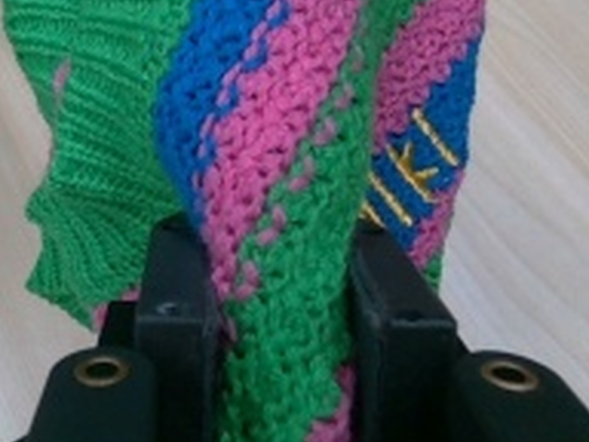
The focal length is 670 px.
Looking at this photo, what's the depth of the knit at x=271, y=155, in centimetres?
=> 8.5 cm
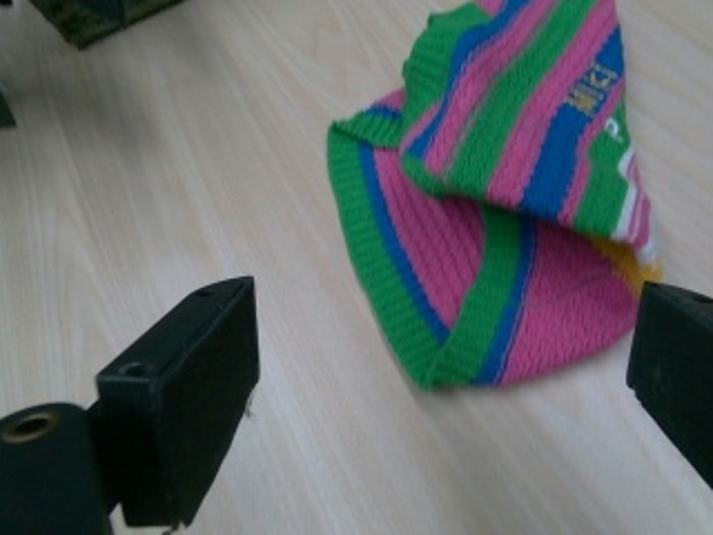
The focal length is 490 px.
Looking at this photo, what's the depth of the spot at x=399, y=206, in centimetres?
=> 22.9 cm
